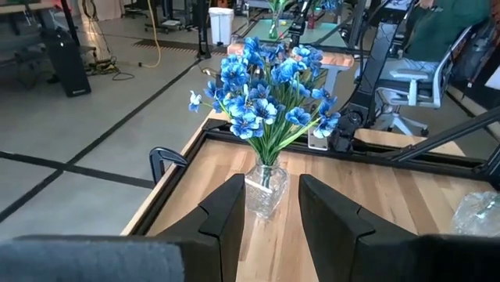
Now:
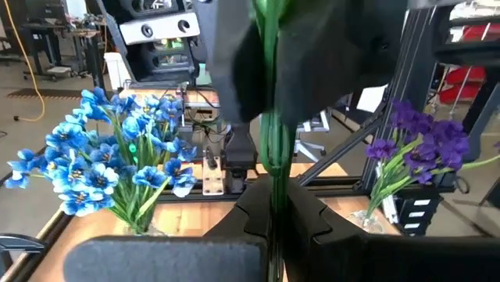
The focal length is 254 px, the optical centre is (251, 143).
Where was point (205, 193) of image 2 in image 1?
[310, 146]
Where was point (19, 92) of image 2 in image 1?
[141, 42]
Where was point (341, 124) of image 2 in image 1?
[455, 102]
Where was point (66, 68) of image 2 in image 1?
[176, 21]
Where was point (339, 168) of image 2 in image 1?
[456, 147]
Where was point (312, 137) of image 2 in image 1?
[415, 113]
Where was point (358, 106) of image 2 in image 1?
[488, 83]
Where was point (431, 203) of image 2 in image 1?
out of view
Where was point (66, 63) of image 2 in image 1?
[176, 16]
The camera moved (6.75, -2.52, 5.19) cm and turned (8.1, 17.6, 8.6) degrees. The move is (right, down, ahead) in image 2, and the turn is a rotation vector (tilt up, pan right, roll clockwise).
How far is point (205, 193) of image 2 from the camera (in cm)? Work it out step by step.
Same point in image 1: (310, 146)
Lens distortion: small
Corrected for the turn = (310, 146) rotated by (-8.1, -17.6, -8.6) degrees = (234, 179)
Shift in x = 234 - 205 = 29 px
Pixels from centre = 234 - 251 = -17 px
Depth = (focal length · move right - pixels from centre · move ahead) / shift = (254 · 6.75 - (-17) · 5.19) / 29 = (1714.5 - (-88.23)) / 29 = 1802.73 / 29 = 62.2 cm
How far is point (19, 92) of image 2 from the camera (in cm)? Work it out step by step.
Same point in image 1: (141, 42)
Lens distortion: small
Corrected for the turn = (141, 42) rotated by (-8.1, -17.6, -8.6) degrees = (24, 91)
Shift in x = 24 - 19 = 5 px, too small to triangulate
Depth by eye ≈ 384.7 cm
